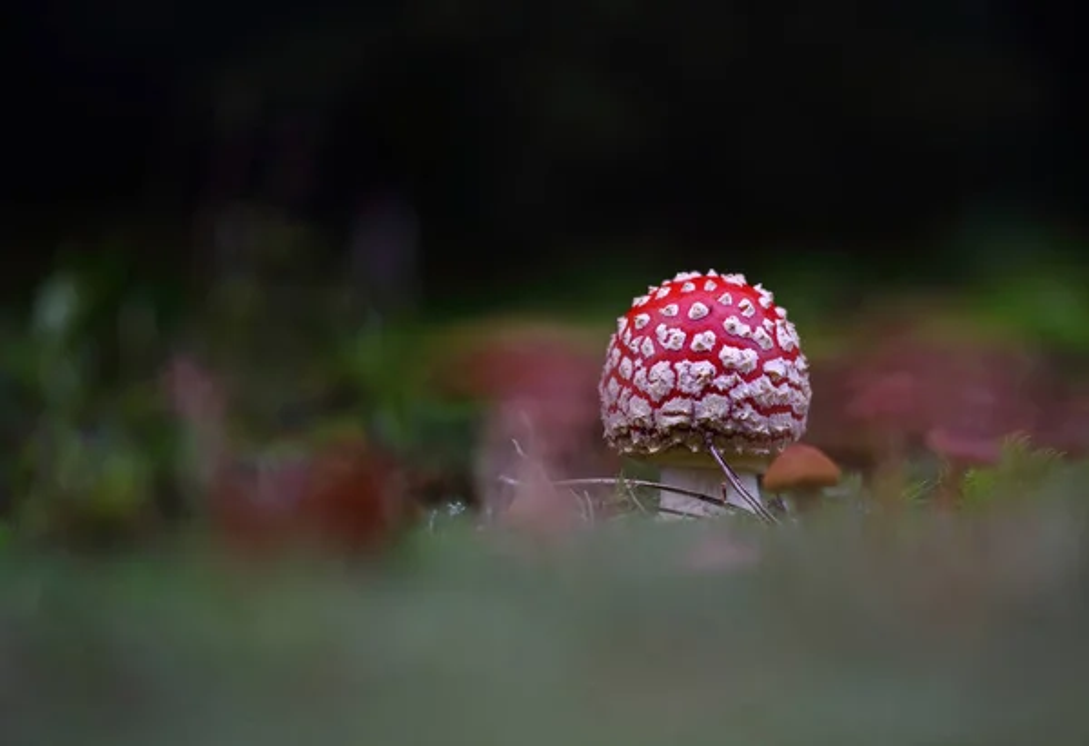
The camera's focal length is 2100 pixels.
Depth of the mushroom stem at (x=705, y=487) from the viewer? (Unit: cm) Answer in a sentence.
Measured from the camera, the mushroom stem at (x=705, y=487) is 62.5 cm away.
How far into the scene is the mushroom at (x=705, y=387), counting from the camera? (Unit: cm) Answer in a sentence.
The mushroom at (x=705, y=387) is at a depth of 58.6 cm.
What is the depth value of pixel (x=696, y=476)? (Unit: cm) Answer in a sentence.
The image puts pixel (x=696, y=476) at a depth of 62.5 cm.
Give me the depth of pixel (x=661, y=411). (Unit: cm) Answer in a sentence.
The range from the camera to pixel (x=661, y=411) is 59.1 cm.
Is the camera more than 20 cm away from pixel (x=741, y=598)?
Yes
